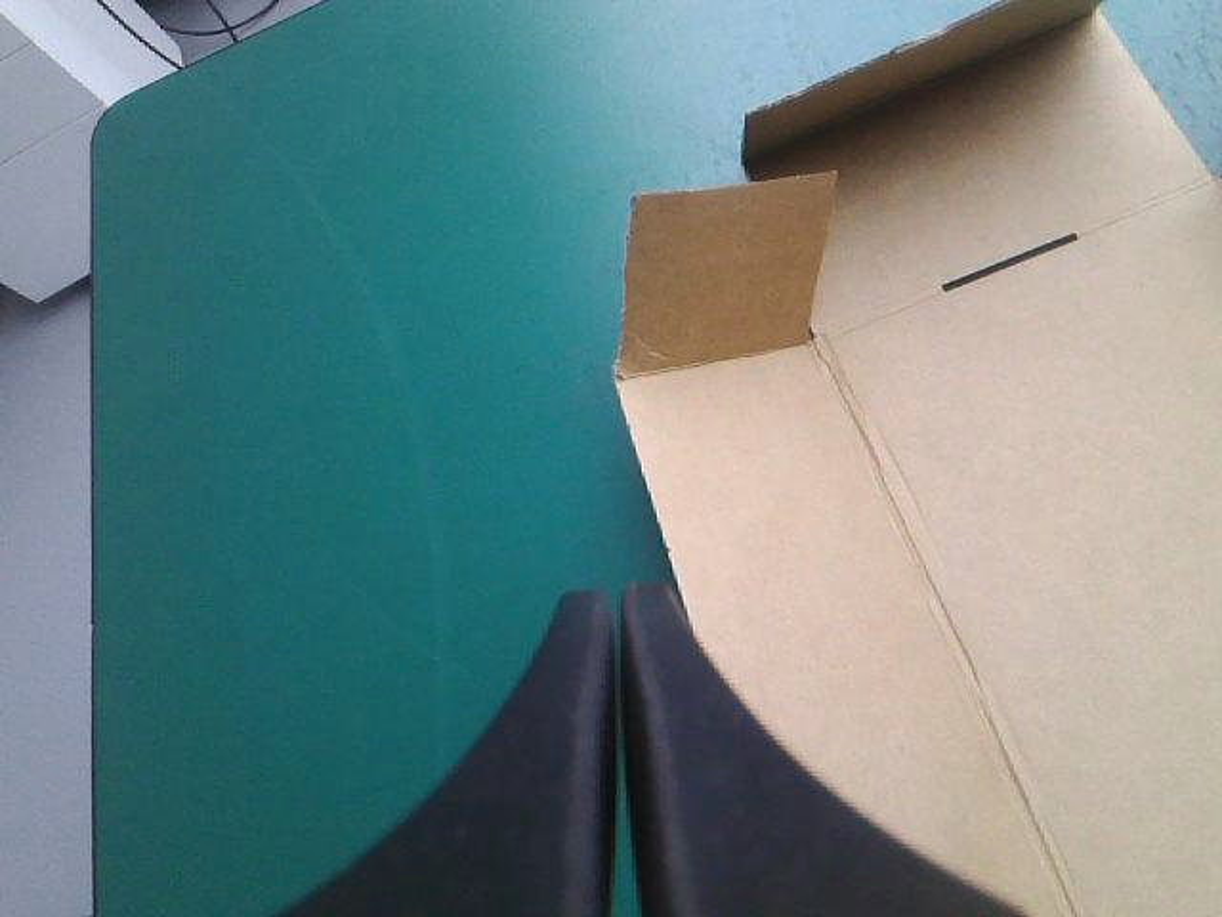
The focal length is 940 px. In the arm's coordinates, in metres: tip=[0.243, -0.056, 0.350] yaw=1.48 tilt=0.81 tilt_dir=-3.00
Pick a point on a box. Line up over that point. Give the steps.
Box: pixel (936, 491)
Where the gripper would land: (786, 776)
Offset right in the image ≈ 0.074 m
Offset up in the image ≈ 0.108 m
Image right, in the arm's axes = (cos(yaw), sin(yaw)) = (cos(1.48), sin(1.48)) = (0.091, 0.996)
Image up, in the arm's axes = (-sin(yaw), cos(yaw)) = (-0.996, 0.091)
Move = offset right × image right + offset up × image up = 0.074 × (0.091, 0.996) + 0.108 × (-0.996, 0.091) = (-0.101, 0.084) m
Goal = tip + move = (0.243, -0.056) + (-0.101, 0.084) = (0.142, 0.028) m
Distance to move = √((-0.101)² + 0.084²) = 0.131 m
Lined up before the move (within 0.02 m)? 0.131 ≥ 0.02, so no
